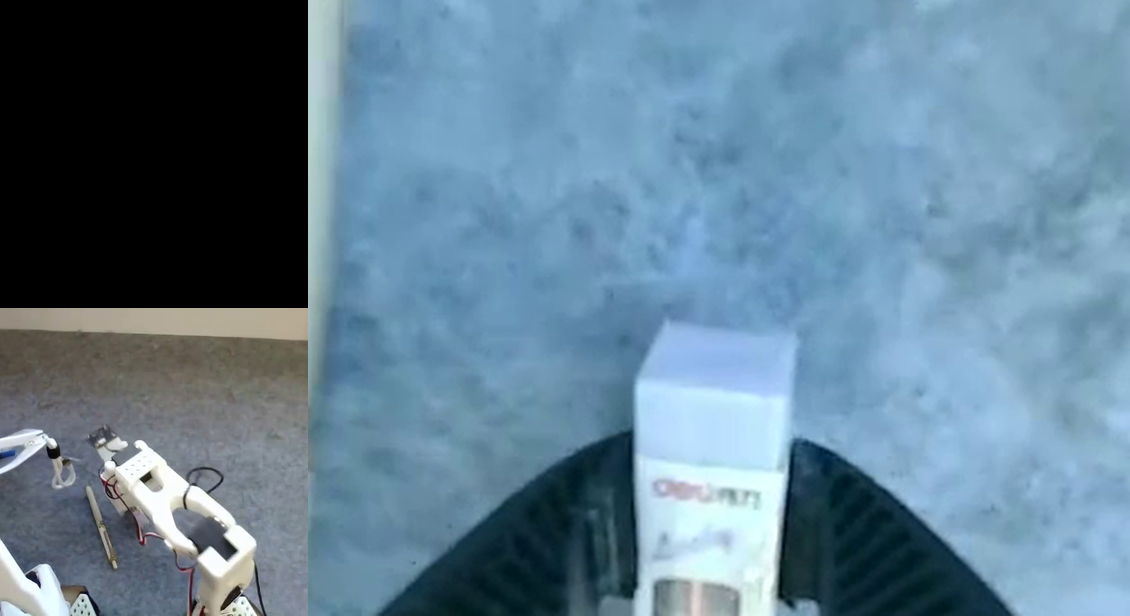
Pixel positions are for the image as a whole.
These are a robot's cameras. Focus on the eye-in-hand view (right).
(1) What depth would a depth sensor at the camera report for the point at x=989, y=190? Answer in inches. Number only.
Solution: 4.5
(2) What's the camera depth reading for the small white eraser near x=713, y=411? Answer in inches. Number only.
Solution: 4.3
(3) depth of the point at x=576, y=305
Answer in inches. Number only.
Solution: 4.8
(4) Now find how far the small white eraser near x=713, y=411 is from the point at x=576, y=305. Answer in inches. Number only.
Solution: 1.0
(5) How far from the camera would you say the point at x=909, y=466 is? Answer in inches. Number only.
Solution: 5.1
